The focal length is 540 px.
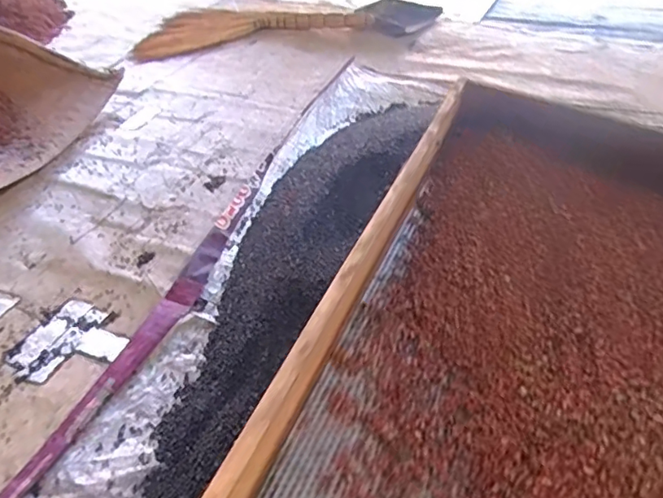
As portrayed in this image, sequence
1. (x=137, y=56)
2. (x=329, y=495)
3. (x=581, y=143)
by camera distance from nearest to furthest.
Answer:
(x=329, y=495) → (x=581, y=143) → (x=137, y=56)

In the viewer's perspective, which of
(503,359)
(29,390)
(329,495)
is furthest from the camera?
(29,390)

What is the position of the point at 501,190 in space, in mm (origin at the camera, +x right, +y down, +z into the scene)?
(257, -89, 807)

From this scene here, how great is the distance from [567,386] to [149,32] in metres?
1.712

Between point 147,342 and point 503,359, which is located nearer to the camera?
point 503,359

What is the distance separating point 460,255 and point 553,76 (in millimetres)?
1040

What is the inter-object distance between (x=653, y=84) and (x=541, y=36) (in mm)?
394

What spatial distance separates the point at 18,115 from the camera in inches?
49.36

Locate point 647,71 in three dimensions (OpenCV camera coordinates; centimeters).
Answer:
(88.5, -49.9, 148.6)

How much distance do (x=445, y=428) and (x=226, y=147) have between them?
925mm

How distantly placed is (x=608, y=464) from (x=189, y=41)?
64.28 inches

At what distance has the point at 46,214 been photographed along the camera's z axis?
1.091 m

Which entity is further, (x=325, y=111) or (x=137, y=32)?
(x=137, y=32)

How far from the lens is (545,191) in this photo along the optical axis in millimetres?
804

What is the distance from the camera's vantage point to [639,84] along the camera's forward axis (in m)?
1.448

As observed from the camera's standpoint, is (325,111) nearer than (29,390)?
No

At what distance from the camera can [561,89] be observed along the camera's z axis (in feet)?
4.742

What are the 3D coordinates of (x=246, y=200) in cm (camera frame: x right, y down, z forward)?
(-17.3, -9.9, 110.1)

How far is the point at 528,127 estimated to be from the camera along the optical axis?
0.948 m

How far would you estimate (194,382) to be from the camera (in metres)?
0.801

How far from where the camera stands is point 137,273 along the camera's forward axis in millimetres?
971

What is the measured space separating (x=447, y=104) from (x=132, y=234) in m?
0.637

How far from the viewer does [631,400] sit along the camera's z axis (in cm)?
57.2
